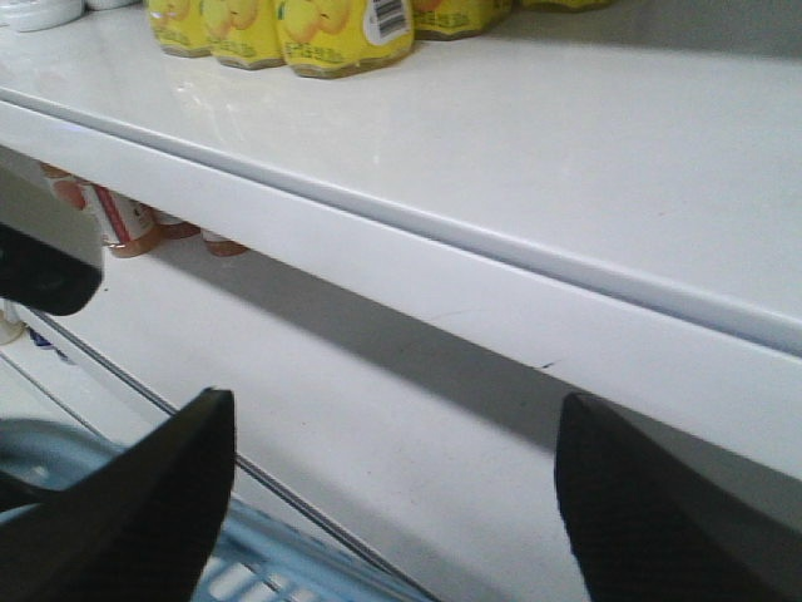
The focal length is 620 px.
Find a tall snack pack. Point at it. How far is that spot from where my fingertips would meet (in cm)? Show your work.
Where the fingertips would meet: pixel (400, 436), depth ≈ 12.0 cm
Tall snack pack: pixel (332, 38), depth ≈ 31.1 cm
Forward = object depth - fingertip depth = 31.1 - 12.0 = 19.1 cm
Right of the fingertips ≈ -3.4 cm
Down from the fingertips ≈ -15.2 cm
Distance = √(forward² + right² + down²) = √(19.1² + (-3.4)² + (-15.2)²) = 24.6 cm
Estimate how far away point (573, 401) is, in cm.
11.3
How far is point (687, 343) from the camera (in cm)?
15.8
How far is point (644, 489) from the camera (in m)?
0.09
